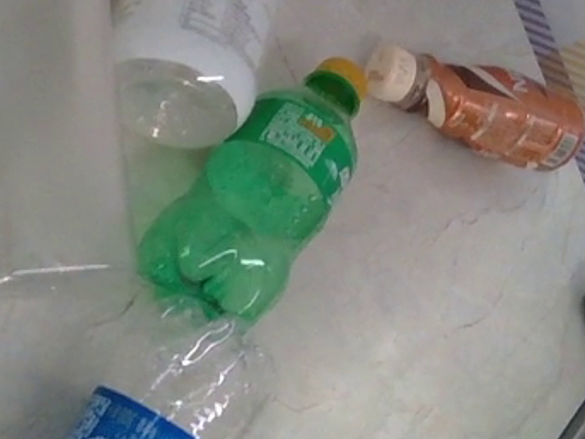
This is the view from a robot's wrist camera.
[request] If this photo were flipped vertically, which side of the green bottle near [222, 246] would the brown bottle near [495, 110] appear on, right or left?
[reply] right
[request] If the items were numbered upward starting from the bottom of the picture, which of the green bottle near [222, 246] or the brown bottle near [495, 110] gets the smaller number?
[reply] the green bottle
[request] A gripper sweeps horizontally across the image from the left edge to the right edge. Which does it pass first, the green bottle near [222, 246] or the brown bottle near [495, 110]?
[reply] the green bottle
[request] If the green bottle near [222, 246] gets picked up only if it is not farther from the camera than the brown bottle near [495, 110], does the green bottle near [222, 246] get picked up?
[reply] yes
